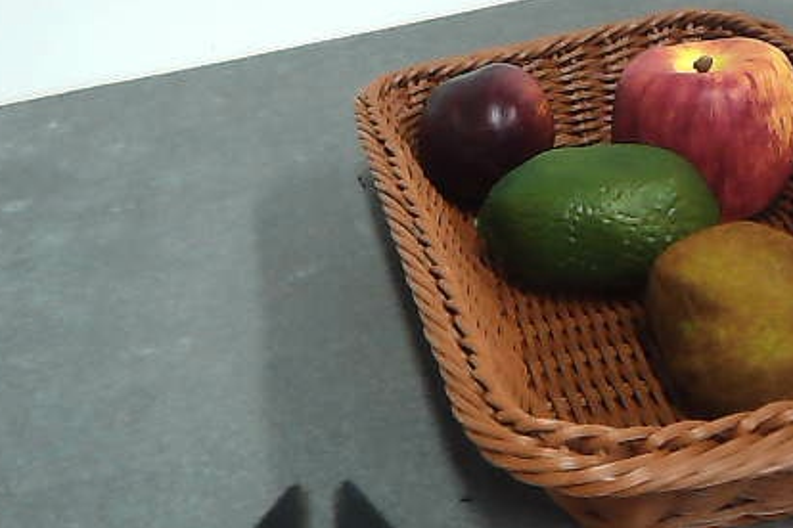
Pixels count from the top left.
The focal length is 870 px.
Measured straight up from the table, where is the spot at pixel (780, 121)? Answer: 2.3 inches
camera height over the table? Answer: 8.3 inches
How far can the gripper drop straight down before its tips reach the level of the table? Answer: 4.7 inches
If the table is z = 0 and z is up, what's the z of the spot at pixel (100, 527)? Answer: 0.0 inches
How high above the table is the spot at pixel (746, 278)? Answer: 2.2 inches
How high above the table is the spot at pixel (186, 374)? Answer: 0.0 inches
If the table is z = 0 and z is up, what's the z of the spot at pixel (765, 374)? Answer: 1.7 inches
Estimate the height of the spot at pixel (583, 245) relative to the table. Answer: 1.7 inches
